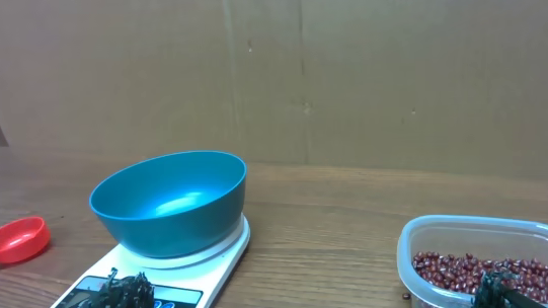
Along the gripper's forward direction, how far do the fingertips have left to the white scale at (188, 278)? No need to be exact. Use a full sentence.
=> The forward offset of the white scale at (188, 278) from the gripper's fingertips along the approach axis is 19 centimeters.
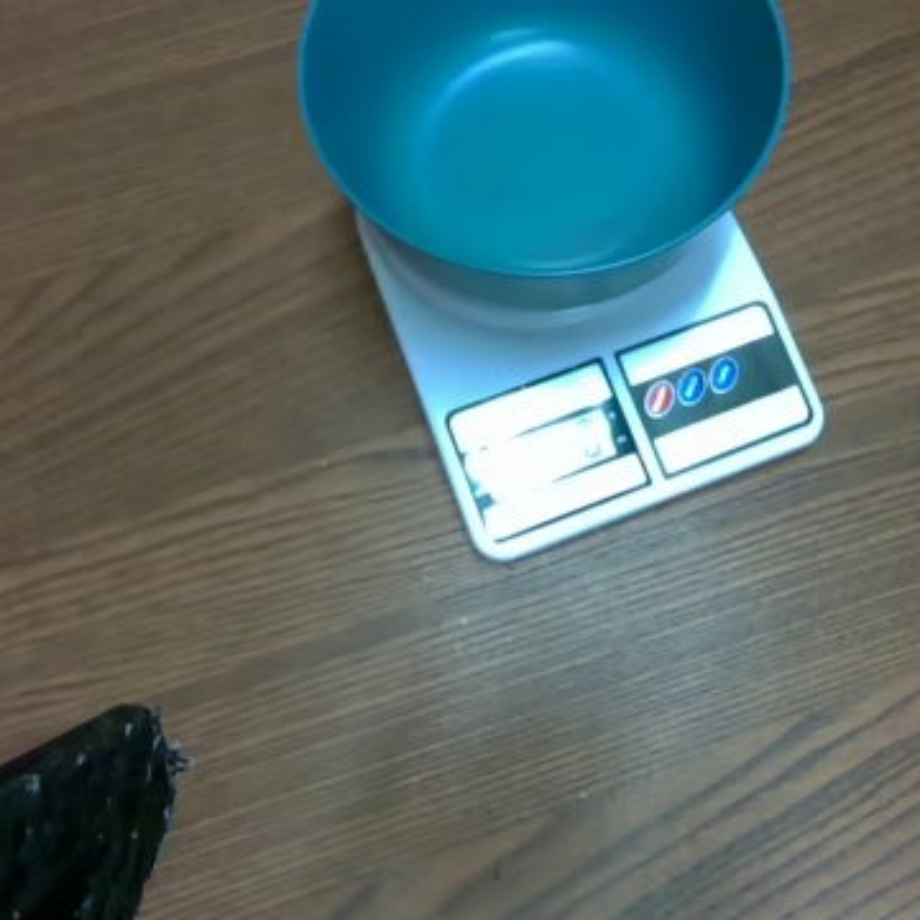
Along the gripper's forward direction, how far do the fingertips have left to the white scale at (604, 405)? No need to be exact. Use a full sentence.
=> The forward offset of the white scale at (604, 405) from the gripper's fingertips along the approach axis is 24 centimeters.
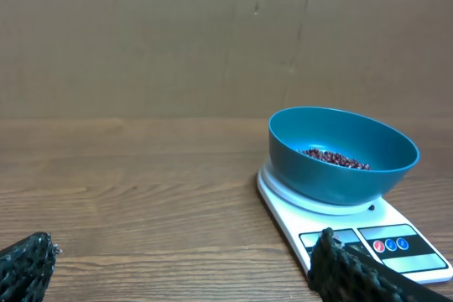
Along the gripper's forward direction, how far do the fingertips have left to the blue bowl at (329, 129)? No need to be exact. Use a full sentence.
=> The forward offset of the blue bowl at (329, 129) from the gripper's fingertips along the approach axis is 31 centimeters.
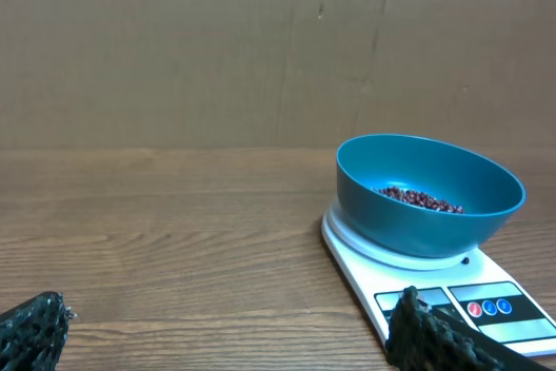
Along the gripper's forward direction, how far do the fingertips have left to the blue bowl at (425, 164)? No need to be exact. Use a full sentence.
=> The forward offset of the blue bowl at (425, 164) from the gripper's fingertips along the approach axis is 30 centimeters.
